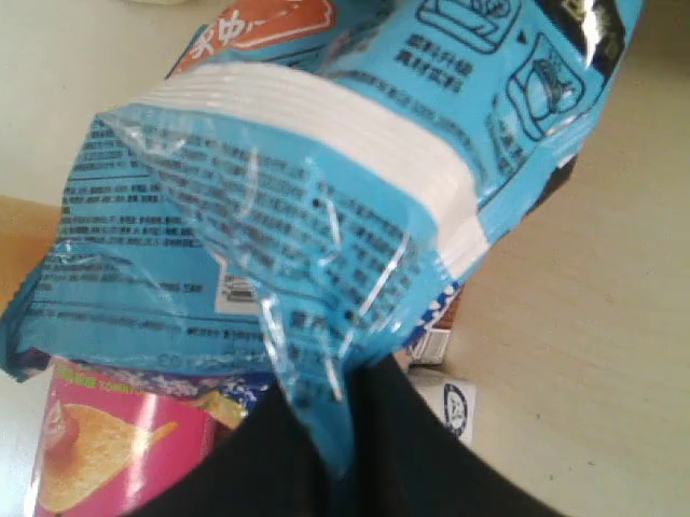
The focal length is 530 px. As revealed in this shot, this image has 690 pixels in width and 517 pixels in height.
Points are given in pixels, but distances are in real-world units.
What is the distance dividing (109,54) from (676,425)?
0.36 m

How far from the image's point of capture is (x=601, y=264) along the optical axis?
0.514 ft

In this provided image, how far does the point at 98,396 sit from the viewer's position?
0.18 metres

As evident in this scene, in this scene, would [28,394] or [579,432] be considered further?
[28,394]

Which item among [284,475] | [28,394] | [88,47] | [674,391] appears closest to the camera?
[284,475]

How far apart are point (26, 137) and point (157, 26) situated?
0.508 ft

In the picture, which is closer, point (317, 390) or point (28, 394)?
point (317, 390)

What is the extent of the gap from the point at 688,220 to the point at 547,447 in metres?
0.07

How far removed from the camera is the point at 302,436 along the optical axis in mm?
79

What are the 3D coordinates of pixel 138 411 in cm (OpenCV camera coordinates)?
(-6.6, 5.7, 17.4)

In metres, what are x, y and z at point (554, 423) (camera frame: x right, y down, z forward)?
(0.062, 0.055, 0.157)

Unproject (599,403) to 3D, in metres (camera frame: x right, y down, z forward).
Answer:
(0.072, 0.047, 0.151)

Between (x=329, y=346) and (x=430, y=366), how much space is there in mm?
117

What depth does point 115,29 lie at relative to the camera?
0.35 m

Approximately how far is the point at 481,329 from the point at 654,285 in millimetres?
51

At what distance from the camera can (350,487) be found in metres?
0.07

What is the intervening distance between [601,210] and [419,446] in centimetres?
11.3

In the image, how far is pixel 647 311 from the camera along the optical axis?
0.15m

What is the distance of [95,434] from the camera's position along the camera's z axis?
0.18 meters

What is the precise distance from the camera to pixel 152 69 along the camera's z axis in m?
0.32

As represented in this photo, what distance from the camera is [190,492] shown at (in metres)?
0.06

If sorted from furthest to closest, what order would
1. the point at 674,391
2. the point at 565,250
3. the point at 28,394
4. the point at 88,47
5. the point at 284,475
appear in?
the point at 88,47 > the point at 28,394 > the point at 565,250 > the point at 674,391 > the point at 284,475

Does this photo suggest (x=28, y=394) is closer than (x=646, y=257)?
No
